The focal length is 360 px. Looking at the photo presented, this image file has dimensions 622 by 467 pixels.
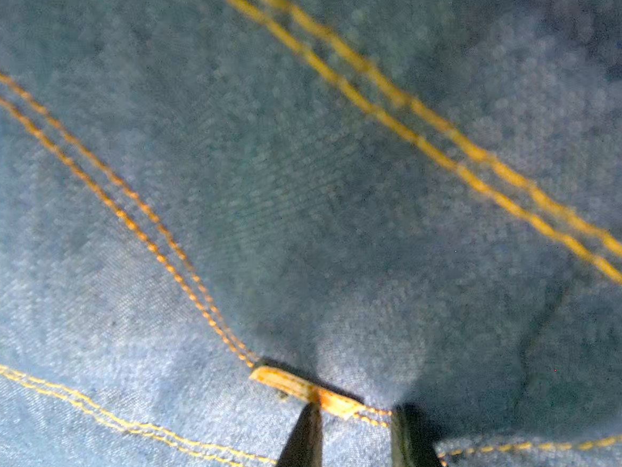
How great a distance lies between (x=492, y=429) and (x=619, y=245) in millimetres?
47

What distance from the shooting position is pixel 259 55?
0.058 metres

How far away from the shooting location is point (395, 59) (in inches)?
1.99

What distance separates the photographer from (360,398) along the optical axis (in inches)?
3.48

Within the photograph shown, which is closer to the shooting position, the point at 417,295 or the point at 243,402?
the point at 417,295

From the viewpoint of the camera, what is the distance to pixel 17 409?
159 mm

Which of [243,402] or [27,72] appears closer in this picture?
[27,72]

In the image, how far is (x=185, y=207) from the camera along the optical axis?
79 millimetres

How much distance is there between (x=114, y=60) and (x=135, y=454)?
0.460 ft

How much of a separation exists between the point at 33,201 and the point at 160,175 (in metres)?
0.037

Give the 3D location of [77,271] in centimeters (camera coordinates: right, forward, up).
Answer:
(-5.9, 10.2, -0.9)

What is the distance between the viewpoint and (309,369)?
9.1 centimetres

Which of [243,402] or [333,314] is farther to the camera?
[243,402]

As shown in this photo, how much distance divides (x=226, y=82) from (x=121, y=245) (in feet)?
0.165

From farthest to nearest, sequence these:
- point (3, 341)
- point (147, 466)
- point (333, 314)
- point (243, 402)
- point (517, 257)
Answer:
point (147, 466) → point (3, 341) → point (243, 402) → point (333, 314) → point (517, 257)

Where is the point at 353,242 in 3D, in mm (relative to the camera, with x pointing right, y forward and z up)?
(9, 70, -1)

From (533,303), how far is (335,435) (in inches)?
2.53

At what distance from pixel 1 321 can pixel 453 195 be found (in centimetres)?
13.9

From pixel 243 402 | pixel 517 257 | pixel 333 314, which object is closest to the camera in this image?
pixel 517 257

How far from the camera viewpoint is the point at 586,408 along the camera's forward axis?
65 mm

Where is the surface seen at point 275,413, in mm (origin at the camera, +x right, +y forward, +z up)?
(-9, 105, -47)

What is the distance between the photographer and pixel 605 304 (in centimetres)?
5.5

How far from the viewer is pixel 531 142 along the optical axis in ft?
0.160
